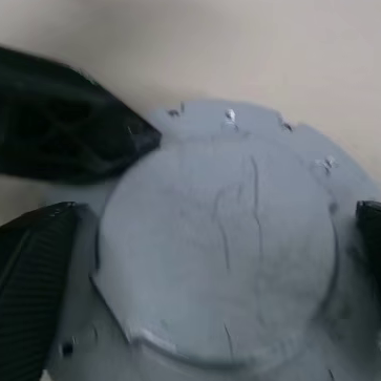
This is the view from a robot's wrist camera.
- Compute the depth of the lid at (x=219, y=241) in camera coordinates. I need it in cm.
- Around 9.1 centimetres.
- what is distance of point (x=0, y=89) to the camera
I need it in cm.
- It's roughly 7.5 centimetres from the lens.
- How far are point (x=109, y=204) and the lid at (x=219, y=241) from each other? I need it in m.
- It's about 0.026 metres.
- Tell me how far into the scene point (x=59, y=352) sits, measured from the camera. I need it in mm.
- About 83 millimetres from the camera.
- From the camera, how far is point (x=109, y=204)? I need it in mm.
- 95 millimetres.
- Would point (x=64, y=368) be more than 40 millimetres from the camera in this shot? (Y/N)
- Y
